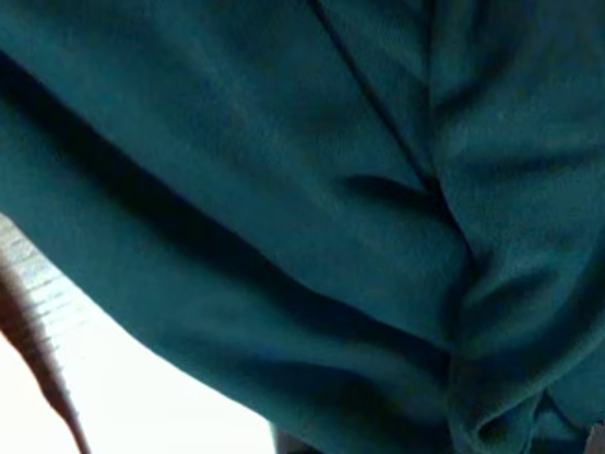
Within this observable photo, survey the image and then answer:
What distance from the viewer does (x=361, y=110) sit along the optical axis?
20.7 cm

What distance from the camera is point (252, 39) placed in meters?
0.198

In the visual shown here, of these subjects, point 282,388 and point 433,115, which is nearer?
point 433,115

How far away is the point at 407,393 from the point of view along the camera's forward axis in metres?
0.231

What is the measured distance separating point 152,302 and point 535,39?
0.157 meters

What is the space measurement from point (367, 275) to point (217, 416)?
81mm

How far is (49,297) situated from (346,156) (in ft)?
0.388

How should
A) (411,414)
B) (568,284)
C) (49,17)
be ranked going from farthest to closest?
(411,414)
(568,284)
(49,17)

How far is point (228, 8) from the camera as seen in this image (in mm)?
195

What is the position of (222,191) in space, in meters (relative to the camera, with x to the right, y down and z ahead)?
(-0.028, -0.012, 0.209)

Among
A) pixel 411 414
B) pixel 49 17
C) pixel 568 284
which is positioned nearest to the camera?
pixel 49 17

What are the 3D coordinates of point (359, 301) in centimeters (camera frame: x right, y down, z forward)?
(2.1, 2.8, 22.3)

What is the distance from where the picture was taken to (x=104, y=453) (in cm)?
23.2

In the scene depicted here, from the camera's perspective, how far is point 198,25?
195mm

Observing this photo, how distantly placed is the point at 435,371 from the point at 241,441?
82 millimetres

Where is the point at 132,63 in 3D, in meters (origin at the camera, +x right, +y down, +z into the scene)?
(-0.055, -0.053, 0.195)

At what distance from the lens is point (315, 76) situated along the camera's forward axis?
203 mm

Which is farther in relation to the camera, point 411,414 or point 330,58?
point 411,414

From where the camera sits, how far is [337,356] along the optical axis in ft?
0.744

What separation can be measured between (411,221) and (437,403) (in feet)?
0.240

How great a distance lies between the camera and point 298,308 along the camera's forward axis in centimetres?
22.1

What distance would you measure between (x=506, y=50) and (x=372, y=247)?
78 millimetres

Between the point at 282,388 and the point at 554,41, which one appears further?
the point at 282,388
